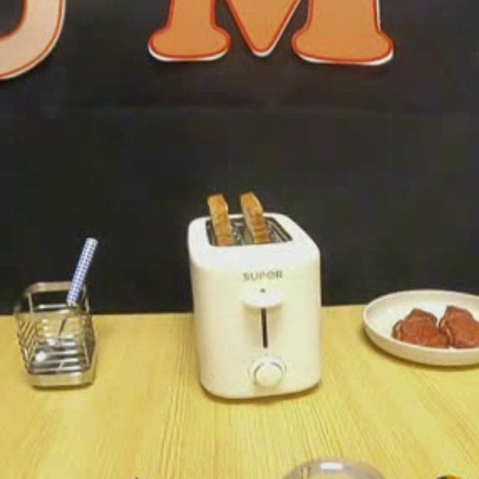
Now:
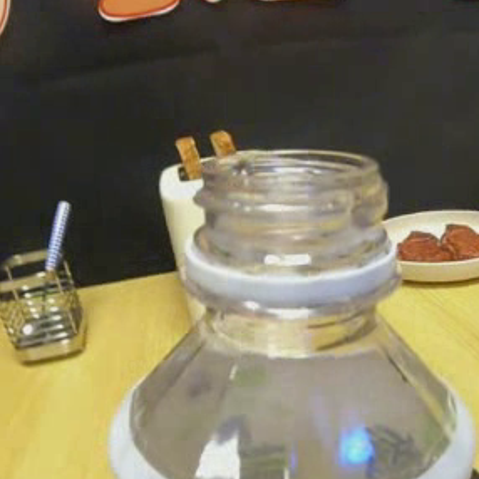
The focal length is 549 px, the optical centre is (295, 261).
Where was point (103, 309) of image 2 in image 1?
[113, 343]
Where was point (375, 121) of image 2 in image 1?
[396, 196]
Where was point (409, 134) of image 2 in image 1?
[426, 213]
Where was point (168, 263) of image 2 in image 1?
[183, 310]
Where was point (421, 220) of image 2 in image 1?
[424, 298]
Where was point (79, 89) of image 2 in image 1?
[119, 122]
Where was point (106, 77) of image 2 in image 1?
[145, 114]
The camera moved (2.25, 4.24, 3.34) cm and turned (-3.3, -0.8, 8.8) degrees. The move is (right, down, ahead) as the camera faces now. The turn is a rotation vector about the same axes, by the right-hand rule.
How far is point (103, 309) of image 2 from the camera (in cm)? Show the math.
Same point in image 1: (113, 343)
Lens distortion: too large to triangulate
Depth ≈ 53.4 cm
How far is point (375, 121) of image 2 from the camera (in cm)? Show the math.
Same point in image 1: (396, 196)
Lens distortion: too large to triangulate
Depth ≈ 72.9 cm
